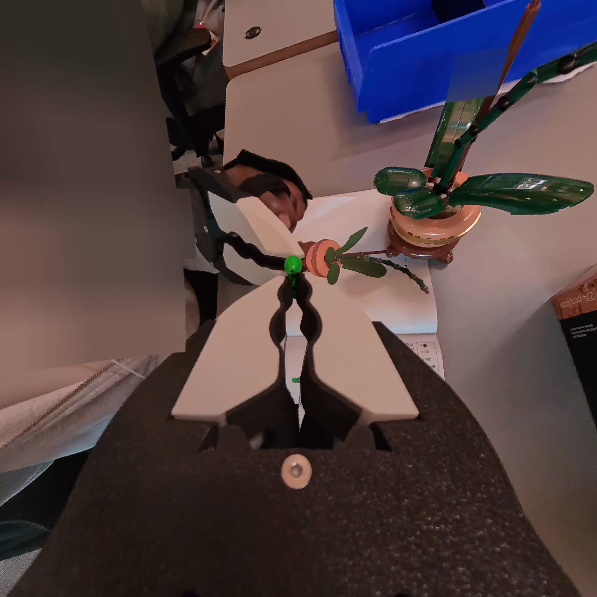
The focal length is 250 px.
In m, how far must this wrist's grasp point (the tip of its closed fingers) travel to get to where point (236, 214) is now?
0.064

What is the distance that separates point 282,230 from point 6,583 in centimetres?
194.9

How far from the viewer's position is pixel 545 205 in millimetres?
158

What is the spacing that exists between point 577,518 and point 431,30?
1.548 feet

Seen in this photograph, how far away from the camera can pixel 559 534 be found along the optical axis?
208 millimetres

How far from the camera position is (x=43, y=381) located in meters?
0.257

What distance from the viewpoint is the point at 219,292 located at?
0.354 metres

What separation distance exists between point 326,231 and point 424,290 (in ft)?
0.478

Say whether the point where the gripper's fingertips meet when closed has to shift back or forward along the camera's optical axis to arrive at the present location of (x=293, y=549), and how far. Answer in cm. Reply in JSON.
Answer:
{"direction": "back", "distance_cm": 10.3}

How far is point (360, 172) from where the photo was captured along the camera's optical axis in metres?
0.354

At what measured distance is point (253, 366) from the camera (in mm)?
76

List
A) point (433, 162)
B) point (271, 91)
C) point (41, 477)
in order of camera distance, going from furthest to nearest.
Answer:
point (271, 91) → point (41, 477) → point (433, 162)

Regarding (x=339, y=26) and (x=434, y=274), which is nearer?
(x=434, y=274)

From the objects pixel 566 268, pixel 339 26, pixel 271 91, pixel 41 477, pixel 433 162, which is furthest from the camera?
pixel 271 91

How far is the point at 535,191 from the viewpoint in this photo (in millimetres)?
164

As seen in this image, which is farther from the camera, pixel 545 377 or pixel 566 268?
pixel 566 268

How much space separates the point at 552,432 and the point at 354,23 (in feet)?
1.988

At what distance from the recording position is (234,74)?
483 mm

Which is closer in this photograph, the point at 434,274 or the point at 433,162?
the point at 433,162

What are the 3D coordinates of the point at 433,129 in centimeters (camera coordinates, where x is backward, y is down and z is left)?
(-34.4, -23.3, -18.6)

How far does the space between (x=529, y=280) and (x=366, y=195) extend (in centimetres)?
20.8

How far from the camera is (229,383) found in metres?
0.071

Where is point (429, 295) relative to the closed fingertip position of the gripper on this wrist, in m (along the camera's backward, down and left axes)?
(-0.137, 0.007, -0.148)

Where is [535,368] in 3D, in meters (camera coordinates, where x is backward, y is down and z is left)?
(-0.243, 0.068, -0.230)

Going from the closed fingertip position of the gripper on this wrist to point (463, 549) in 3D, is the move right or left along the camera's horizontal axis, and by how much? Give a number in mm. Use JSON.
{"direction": "right", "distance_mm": 28}

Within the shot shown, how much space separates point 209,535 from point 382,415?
4.3 centimetres

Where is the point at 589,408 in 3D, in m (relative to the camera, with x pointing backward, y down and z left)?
(-0.225, 0.099, -0.261)
